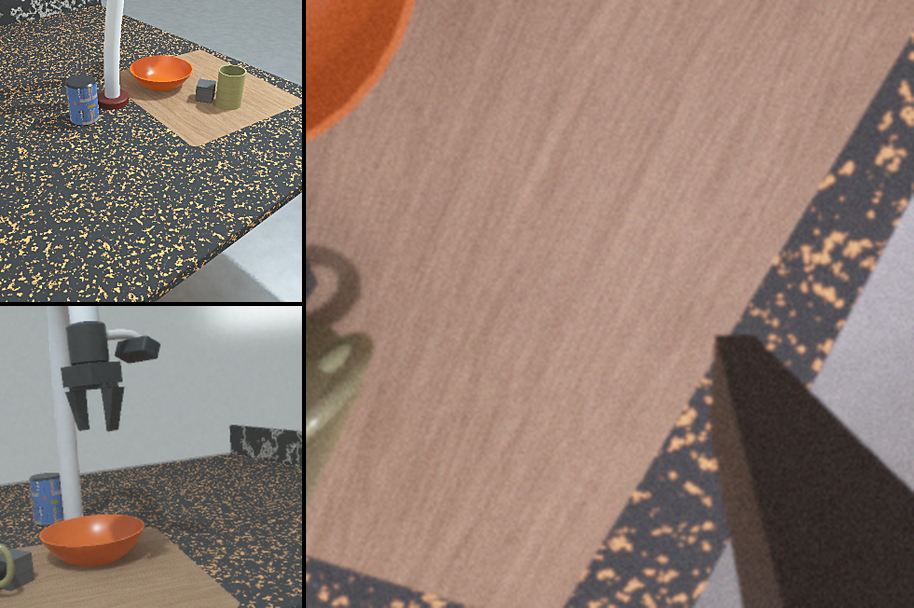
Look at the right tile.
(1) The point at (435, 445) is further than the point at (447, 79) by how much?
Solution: 9.1 centimetres
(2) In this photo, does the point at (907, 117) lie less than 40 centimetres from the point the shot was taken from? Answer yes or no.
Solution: yes
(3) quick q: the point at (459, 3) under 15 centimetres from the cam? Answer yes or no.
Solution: no
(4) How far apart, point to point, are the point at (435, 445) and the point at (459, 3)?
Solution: 22.4 centimetres
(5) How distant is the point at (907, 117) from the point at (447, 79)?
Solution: 20.1 centimetres
